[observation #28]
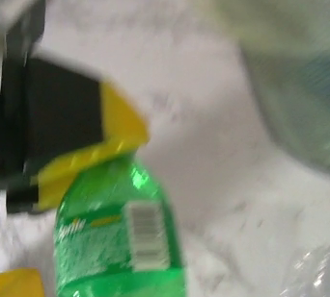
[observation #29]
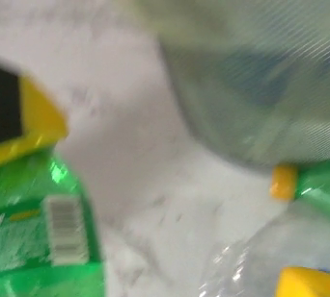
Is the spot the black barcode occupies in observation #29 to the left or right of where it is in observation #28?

Left.

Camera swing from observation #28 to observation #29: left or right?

Right.

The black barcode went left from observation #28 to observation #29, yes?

Yes.

